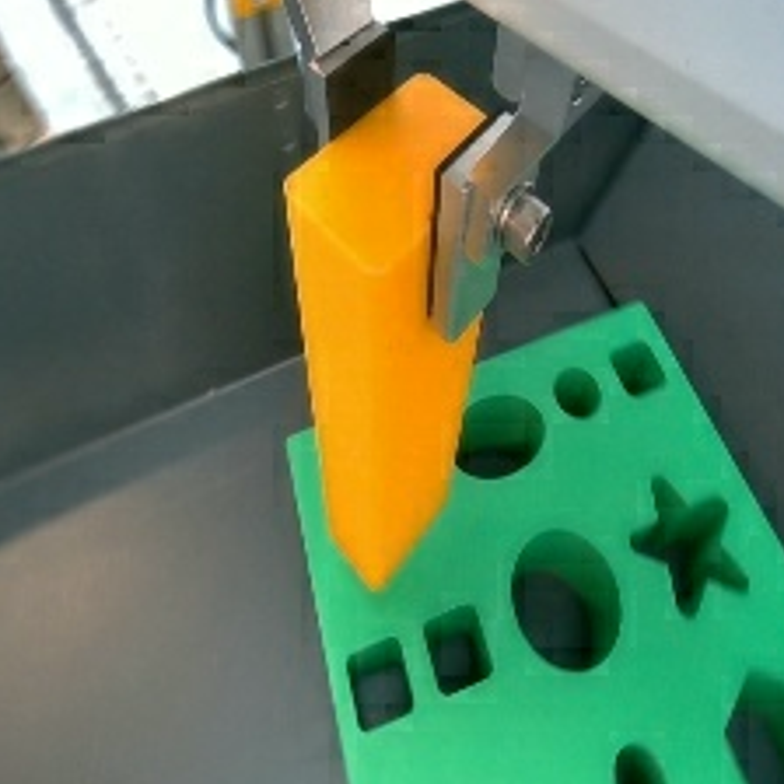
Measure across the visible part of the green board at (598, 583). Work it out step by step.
Physical size ≈ 23.3 cm
Endpoints: (325, 633), (783, 550)
Size in the image = √((783 − 325)² + (633 − 550)²) = 465 px
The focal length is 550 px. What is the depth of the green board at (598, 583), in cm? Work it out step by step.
Distance from the camera = focal length × physical size / size in the image = 550 × 23.3 / 465 = 27.6 cm
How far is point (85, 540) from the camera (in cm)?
34.7
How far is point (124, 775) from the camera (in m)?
0.289
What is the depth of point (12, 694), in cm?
30.9
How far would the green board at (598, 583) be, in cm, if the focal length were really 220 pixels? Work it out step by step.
Distance from the camera = focal length × physical size / size in the image = 220 × 23.3 / 465 = 11.0 cm
